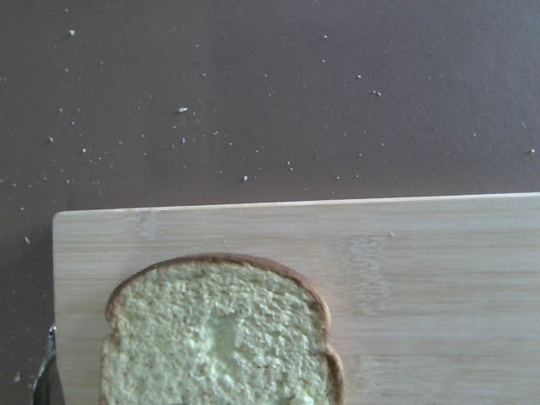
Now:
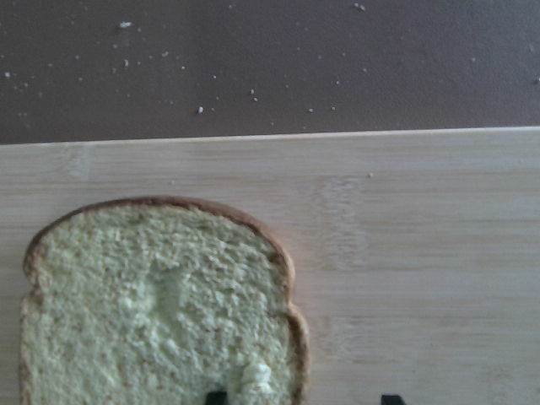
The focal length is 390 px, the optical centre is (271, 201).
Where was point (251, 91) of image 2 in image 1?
[288, 162]
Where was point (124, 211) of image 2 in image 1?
[189, 267]
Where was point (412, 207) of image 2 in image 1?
[427, 261]
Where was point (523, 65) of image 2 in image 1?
[517, 138]
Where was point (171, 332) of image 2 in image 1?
[227, 368]
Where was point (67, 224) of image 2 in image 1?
[143, 278]
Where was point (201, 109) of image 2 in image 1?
[245, 177]
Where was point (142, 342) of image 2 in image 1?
[203, 377]
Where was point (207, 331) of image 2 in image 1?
[259, 367]
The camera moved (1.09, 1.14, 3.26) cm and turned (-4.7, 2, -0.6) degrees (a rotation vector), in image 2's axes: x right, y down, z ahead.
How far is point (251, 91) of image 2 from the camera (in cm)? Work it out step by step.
Same point in image 1: (288, 162)
Lens distortion: small
With the camera's turn undone = (288, 162) rotated by (4.7, -2, 0.6) degrees = (275, 130)
Shift in y = 130 − 91 = 39 px
Pixels from centre = 130 − 201 = -71 px
Depth = (focal length × move down − pixels from centre × move ahead) / shift = (390 × 1.14 − (-71) × 3.26) / 39 = (444.6 − (-231.46)) / 39 = 676.06 / 39 = 17.3 cm
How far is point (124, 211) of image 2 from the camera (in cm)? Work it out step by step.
Same point in image 1: (189, 267)
Lens distortion: small
With the camera's turn undone = (189, 267) rotated by (4.7, -2, 0.6) degrees = (175, 234)
Shift in x = 175 − 124 = 51 px
Pixels from centre = 175 − 271 = -96 px
Depth = (focal length × move right − pixels from centre × move ahead) / shift = (390 × 1.09 − (-96) × 3.26) / 51 = (425.1 − (-312.96)) / 51 = 738.06 / 51 = 14.5 cm
